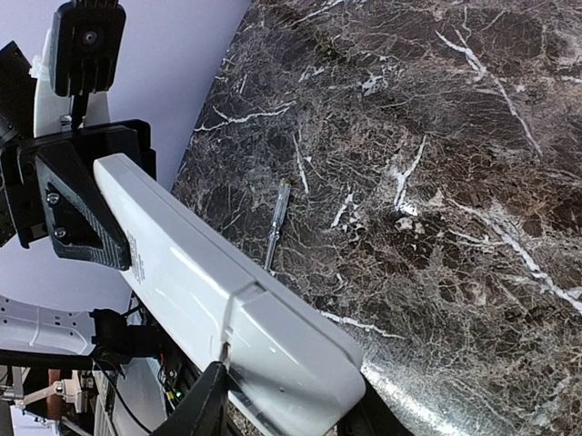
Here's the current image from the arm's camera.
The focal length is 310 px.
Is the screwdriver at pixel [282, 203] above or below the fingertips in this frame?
Above.
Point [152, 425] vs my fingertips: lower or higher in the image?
Lower.
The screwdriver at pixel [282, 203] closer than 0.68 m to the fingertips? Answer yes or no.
Yes.
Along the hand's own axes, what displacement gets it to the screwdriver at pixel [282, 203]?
Left by 0.001 m, then down by 0.053 m, then forward by 0.272 m.
